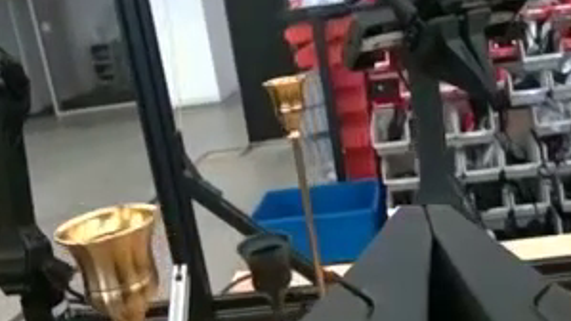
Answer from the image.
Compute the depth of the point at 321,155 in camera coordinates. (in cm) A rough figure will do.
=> The depth is 305 centimeters.
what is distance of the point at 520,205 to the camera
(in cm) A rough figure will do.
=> Close to 232 centimeters.
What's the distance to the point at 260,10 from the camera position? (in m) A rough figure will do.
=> Maybe 4.45 meters.
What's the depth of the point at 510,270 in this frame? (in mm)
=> Roughly 75 millimeters.
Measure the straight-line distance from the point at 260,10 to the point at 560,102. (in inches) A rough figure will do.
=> Best guess: 107 inches.
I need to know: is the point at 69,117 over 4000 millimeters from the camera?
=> Yes.
